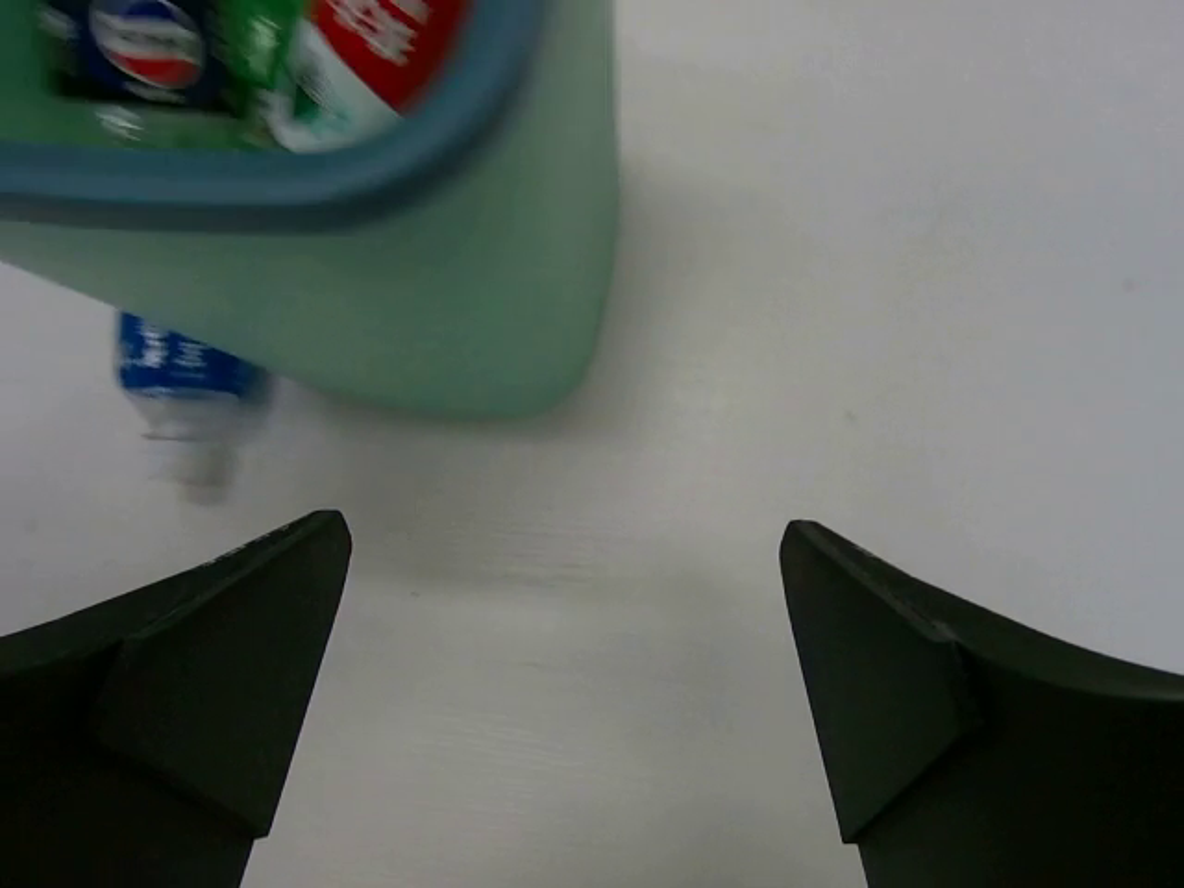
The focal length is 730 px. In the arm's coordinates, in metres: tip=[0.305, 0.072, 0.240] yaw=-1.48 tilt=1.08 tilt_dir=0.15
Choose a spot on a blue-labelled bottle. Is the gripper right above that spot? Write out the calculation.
Blue-labelled bottle: at (191, 389)
Going straight down, the gripper lands at: (629, 568)
Error right in the picture ≈ -0.232 m
Error up in the picture ≈ 0.092 m
Picture right, in the arm's axes = (cos(yaw), sin(yaw)) = (cos(-1.48), sin(-1.48)) = (0.091, -0.996)
Picture up, in the arm's axes = (-sin(yaw), cos(yaw)) = (0.996, 0.091)
Move = error right × picture right + error up × picture up = -0.232 × (0.091, -0.996) + 0.092 × (0.996, 0.091) = (0.071, 0.239) m
Goal = tip + move = (0.305, 0.072) + (0.071, 0.239) = (0.376, 0.311) m
Distance to move = √(0.071² + 0.239²) = 0.249 m
Lined up (within 0.02 m)? 0.249 ≥ 0.02, so no
